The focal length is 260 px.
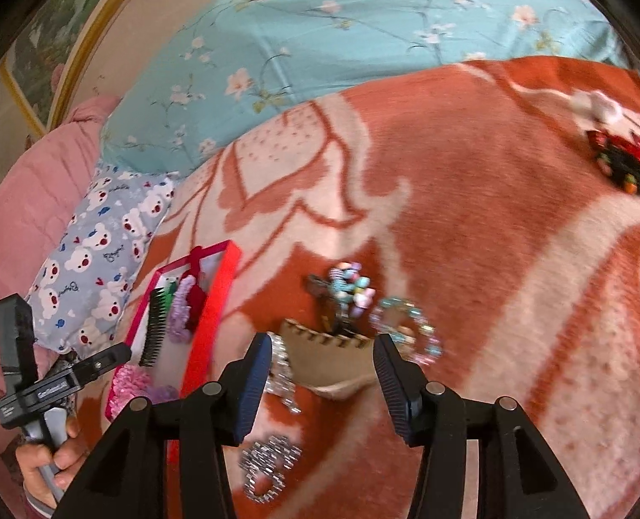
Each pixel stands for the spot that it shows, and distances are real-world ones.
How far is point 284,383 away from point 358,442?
7.9cm

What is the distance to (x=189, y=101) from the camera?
0.434 meters

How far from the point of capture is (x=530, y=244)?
5.95 inches

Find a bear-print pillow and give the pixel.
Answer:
[99,252]

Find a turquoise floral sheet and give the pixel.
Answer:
[335,46]

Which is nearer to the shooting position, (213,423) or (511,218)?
(213,423)

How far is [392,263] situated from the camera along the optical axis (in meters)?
0.235

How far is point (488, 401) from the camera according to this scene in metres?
0.110

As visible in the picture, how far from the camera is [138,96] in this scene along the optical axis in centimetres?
42.4

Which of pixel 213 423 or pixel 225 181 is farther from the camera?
pixel 225 181

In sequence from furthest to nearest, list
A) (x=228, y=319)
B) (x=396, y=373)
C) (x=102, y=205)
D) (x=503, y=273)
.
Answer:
(x=102, y=205)
(x=228, y=319)
(x=503, y=273)
(x=396, y=373)

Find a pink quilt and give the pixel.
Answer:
(19, 219)

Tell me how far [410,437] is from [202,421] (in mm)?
62

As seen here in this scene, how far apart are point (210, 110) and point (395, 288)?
0.515 metres

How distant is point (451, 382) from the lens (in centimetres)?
13.3

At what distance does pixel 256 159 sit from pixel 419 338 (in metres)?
0.429

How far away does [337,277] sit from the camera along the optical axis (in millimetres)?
258

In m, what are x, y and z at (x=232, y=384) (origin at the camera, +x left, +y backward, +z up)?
(0.030, -0.078, -0.043)

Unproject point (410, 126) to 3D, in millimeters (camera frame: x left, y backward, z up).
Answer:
(-127, -319, 190)

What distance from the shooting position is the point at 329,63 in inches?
14.35
